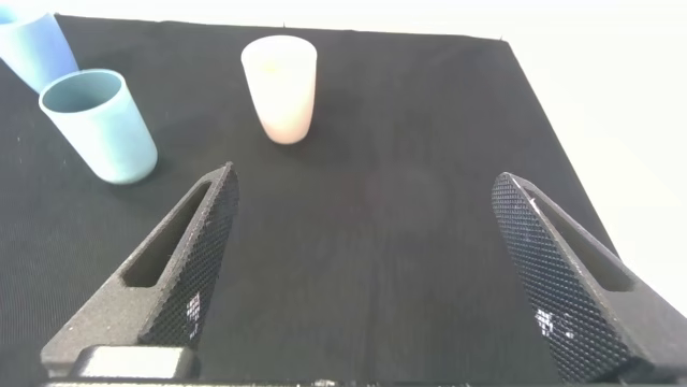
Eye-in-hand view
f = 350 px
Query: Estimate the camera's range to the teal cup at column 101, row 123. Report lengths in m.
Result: 0.32m.
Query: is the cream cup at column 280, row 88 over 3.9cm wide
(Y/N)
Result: Y.
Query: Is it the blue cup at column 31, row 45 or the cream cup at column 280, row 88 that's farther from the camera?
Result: The blue cup.
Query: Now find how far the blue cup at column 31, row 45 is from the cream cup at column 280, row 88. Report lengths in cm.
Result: 32cm.
